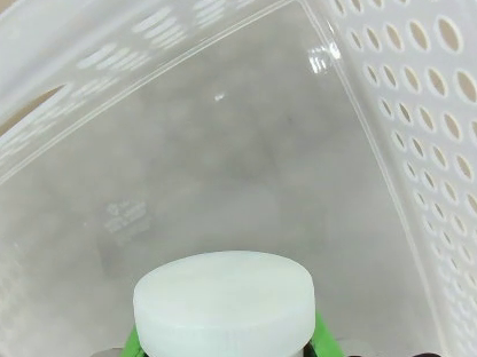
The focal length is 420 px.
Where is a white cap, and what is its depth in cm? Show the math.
Location: (226, 312)
Edges: (135, 323), (314, 303)
Apparent span = √((314 - 135)² + (323 - 303)²) = 180 px
Physical span ≈ 5.5 cm
Depth = focal length × physical span / apparent span = 420 × 5.5 / 180 = 12.8 cm
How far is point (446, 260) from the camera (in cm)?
14.6
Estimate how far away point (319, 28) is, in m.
0.124
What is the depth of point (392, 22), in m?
0.088
